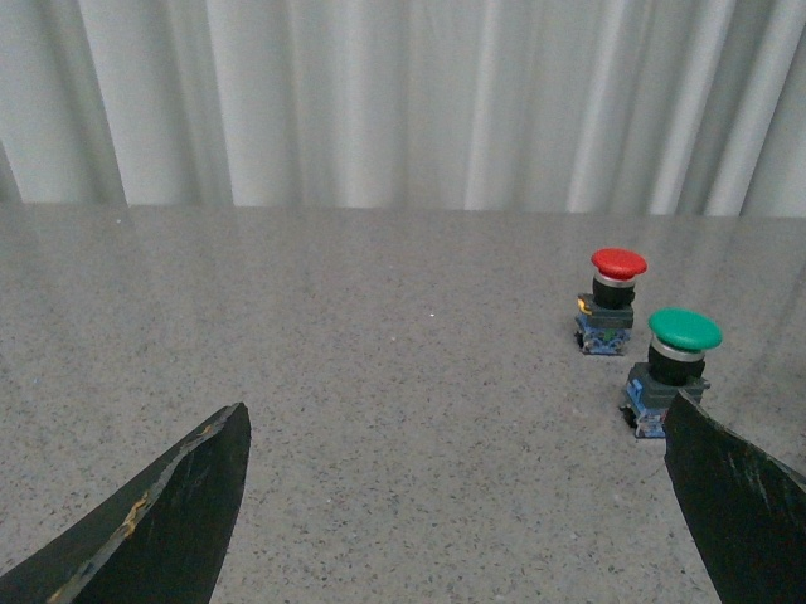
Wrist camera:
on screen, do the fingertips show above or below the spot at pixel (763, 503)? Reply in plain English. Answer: The fingertips appear above the spot at pixel (763, 503) in the image.
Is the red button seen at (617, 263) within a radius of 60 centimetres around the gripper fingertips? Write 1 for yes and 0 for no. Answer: 1
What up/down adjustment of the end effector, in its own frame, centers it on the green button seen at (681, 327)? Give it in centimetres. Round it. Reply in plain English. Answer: The up/down offset of the green button seen at (681, 327) from the tool axis, in the gripper's own frame, is 8 centimetres down.
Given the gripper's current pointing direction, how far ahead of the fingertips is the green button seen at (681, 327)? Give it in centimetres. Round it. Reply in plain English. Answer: The green button seen at (681, 327) lies ahead of the gripper tips, along the gripper axis, by 16 centimetres.
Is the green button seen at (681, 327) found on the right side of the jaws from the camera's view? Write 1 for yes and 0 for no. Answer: 1
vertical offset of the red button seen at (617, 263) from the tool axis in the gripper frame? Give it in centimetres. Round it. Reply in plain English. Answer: The TCP, moving up or down in the tool frame to center on the red button seen at (617, 263), needs to go 8 centimetres down.
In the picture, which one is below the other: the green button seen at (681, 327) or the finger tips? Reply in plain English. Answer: In the picture, the finger tips are below the green button seen at (681, 327).
